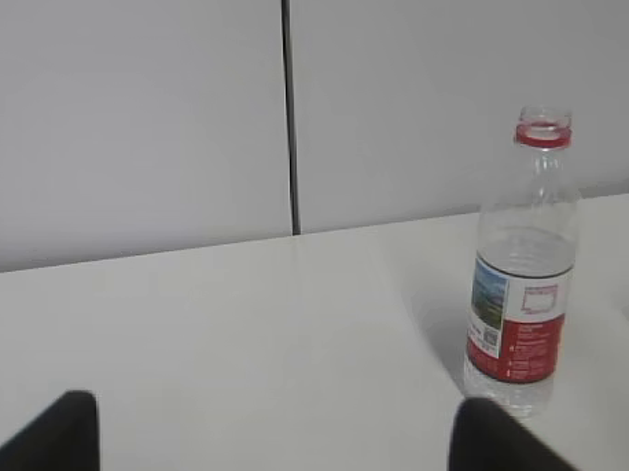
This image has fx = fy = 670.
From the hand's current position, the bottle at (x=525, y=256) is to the right.
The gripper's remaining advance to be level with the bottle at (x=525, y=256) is 0.286 m.
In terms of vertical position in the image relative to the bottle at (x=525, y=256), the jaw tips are further down.
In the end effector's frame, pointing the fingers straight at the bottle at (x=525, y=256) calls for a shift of 0.154 m to the right and 0.082 m down.
